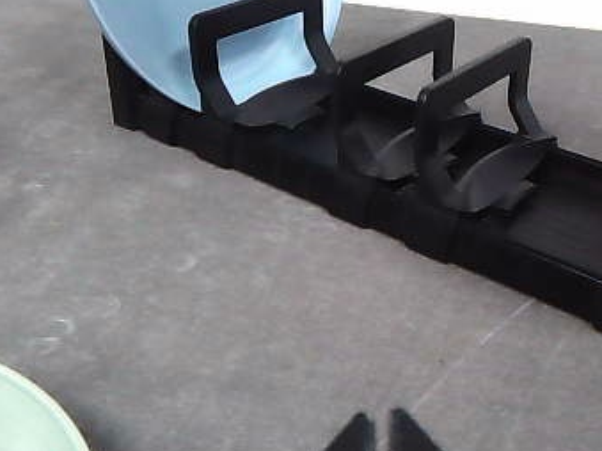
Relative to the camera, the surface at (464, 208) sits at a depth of 15.0 in.
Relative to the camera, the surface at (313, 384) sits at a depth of 12.0 in.
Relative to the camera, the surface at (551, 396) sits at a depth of 11.8 in.
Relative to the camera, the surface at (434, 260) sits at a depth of 14.9 in.
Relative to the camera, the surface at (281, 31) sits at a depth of 20.3 in.
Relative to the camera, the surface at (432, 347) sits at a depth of 12.8 in.
